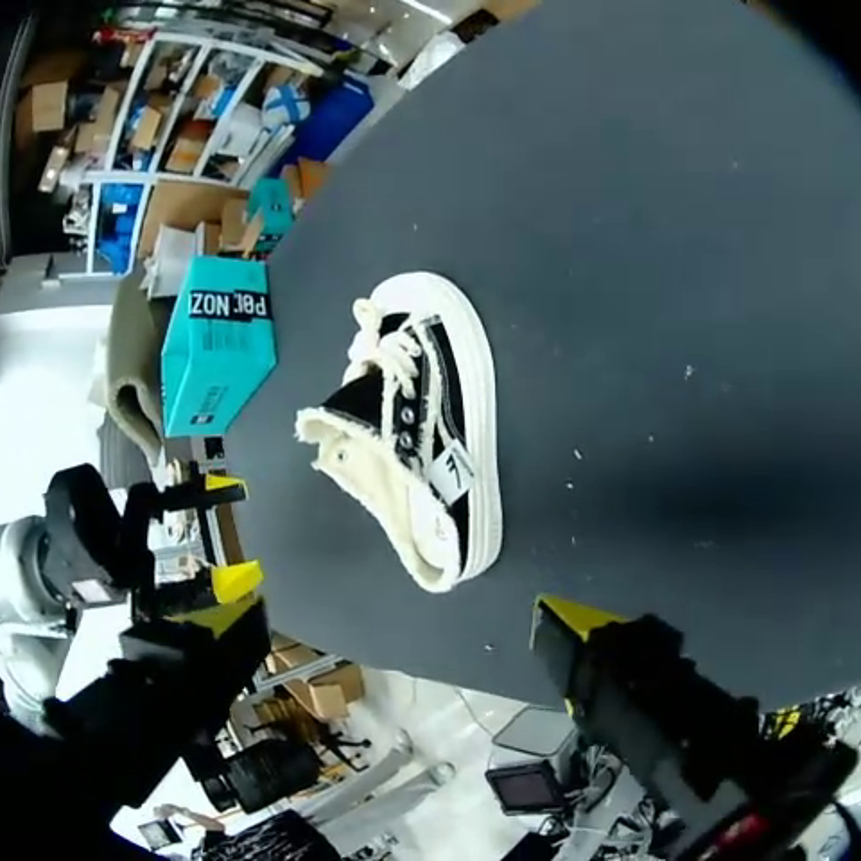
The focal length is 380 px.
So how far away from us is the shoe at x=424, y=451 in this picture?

9.7in.

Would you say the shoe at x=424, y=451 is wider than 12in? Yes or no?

No.

